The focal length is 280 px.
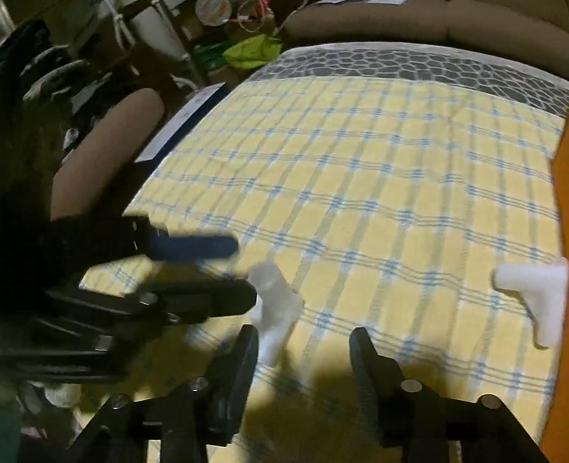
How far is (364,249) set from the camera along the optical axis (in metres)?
0.185

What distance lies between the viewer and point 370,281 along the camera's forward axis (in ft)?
0.555

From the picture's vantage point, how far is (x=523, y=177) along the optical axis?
17.4 cm

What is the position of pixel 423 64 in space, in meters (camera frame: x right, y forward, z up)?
(0.208, 0.335, 0.268)

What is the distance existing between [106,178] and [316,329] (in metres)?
0.765

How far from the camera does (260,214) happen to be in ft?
0.775

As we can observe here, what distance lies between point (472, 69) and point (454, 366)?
1.397 feet

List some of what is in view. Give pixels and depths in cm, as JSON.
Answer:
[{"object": "cloth", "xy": [377, 178], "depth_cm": 21.9}, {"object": "padded chair", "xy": [109, 142], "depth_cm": 66.2}]

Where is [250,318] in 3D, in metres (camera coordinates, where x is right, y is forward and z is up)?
(-0.024, 0.184, -0.059)

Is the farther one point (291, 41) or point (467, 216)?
point (291, 41)

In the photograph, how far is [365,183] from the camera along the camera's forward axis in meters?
0.220

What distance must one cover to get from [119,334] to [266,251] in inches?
5.48

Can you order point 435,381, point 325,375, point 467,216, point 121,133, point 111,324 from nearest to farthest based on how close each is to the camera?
1. point 111,324
2. point 435,381
3. point 325,375
4. point 467,216
5. point 121,133

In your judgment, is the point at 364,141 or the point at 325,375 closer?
the point at 325,375

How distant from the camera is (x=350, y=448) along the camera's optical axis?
0.373 ft

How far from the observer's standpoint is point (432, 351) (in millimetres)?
130

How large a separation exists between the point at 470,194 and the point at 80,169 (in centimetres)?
84.5

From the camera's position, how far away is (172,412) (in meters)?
0.060
